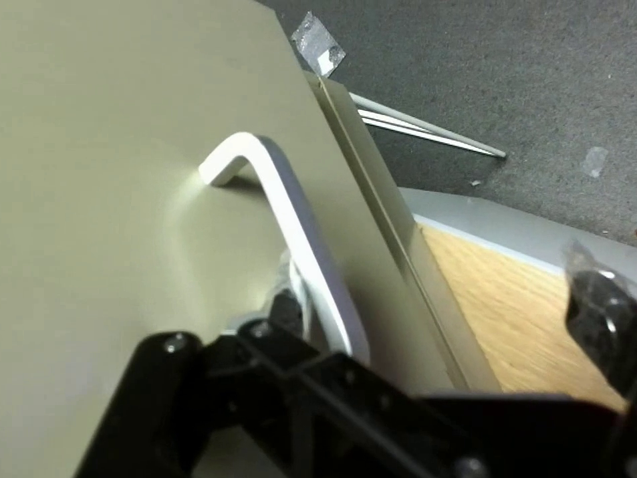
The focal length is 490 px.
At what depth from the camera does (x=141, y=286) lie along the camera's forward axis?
143 millimetres

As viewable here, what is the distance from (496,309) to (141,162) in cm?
25.8

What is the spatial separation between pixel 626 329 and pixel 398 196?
257mm

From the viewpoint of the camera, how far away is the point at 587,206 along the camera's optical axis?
114.4 centimetres

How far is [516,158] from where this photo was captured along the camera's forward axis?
125.5cm

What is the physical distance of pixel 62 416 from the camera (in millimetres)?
115

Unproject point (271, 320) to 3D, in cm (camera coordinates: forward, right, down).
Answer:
(12.1, -1.2, 2.0)

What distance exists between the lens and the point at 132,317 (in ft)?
0.449

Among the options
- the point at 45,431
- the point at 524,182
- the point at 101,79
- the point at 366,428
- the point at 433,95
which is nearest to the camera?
the point at 366,428

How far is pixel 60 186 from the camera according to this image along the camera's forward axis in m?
0.143

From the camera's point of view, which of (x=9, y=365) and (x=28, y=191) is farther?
(x=28, y=191)

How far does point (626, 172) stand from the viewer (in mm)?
1096

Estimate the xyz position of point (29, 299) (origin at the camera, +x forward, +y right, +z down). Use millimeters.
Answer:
(123, -71, 15)

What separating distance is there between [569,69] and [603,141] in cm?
19.9

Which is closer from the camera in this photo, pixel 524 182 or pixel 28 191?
pixel 28 191

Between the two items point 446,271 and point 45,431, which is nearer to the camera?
point 45,431

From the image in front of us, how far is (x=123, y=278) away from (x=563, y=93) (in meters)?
1.290

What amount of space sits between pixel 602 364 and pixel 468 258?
0.695 feet

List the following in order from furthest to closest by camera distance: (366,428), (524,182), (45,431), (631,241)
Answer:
(524,182) → (631,241) → (45,431) → (366,428)

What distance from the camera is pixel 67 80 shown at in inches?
6.44

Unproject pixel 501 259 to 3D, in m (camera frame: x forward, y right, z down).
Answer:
(0.331, 0.125, 0.014)

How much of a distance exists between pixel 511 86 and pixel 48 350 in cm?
135.2

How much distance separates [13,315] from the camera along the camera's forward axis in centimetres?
11.9
